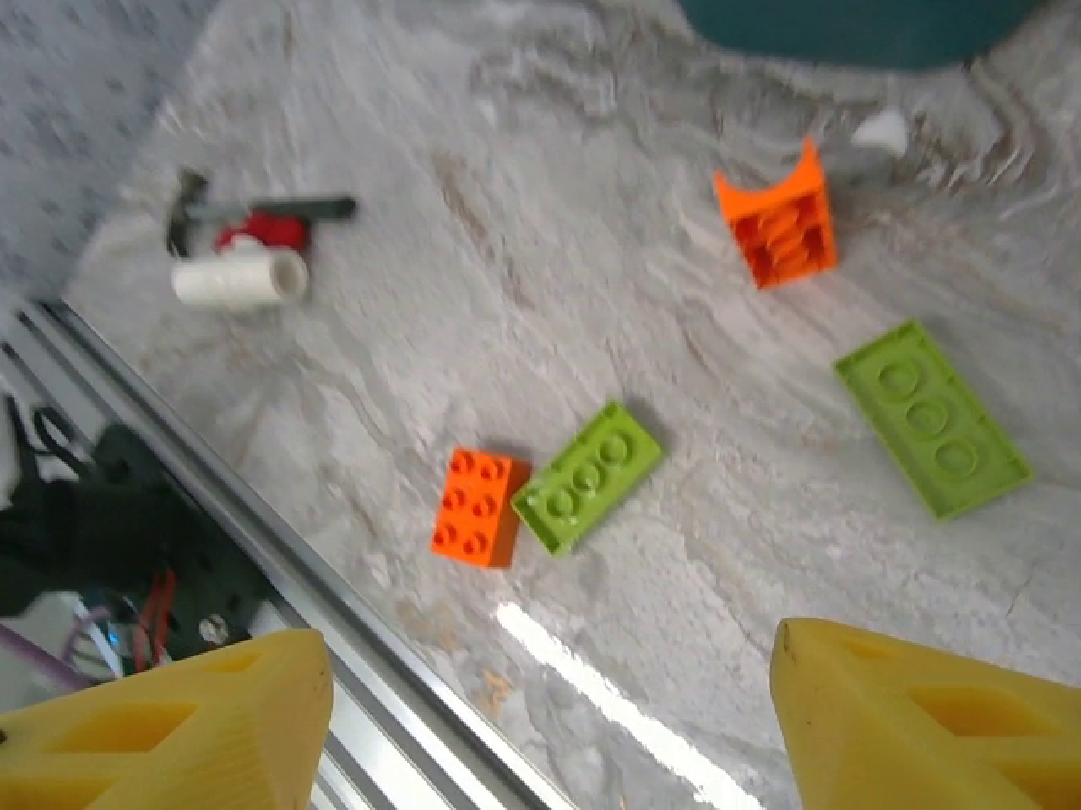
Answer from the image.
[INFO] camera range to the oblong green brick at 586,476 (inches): 11
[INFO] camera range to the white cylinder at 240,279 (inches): 15
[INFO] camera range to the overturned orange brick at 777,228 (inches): 9
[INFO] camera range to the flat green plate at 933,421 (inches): 9
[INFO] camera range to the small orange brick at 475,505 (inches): 11
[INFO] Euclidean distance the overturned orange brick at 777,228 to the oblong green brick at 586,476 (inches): 5
